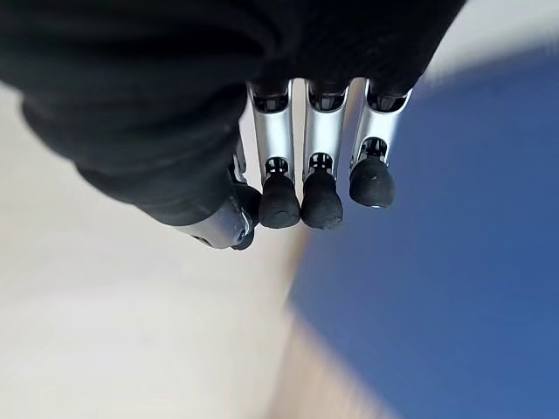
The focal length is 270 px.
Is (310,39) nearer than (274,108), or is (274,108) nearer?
(310,39)

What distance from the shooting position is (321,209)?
0.113m

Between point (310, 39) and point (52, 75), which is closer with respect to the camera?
point (52, 75)

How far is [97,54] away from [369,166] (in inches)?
4.18

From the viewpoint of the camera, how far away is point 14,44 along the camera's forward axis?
0.035 meters

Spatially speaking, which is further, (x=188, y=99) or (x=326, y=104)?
(x=326, y=104)

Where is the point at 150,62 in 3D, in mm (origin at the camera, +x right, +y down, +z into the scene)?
(-17, -23, 40)

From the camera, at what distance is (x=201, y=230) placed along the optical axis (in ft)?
0.286

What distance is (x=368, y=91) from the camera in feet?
0.334

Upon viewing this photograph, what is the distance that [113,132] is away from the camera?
1.82 inches

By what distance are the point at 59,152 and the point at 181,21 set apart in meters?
0.032

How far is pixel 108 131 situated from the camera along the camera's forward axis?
0.046m

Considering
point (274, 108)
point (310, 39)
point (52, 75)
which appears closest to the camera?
point (52, 75)

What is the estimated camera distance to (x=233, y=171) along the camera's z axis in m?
0.105

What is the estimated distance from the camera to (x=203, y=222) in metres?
0.083

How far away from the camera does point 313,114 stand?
114mm

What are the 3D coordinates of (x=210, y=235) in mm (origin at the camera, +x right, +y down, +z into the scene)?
(-19, 4, 93)

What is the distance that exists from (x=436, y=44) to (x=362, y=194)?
0.208 ft

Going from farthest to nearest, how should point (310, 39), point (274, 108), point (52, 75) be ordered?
point (274, 108) > point (310, 39) > point (52, 75)

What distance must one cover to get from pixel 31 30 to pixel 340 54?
5.7cm

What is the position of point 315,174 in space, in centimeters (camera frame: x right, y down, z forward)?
(2.2, -2.1, 12.2)

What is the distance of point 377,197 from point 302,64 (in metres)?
0.072

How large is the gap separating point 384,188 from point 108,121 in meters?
0.107
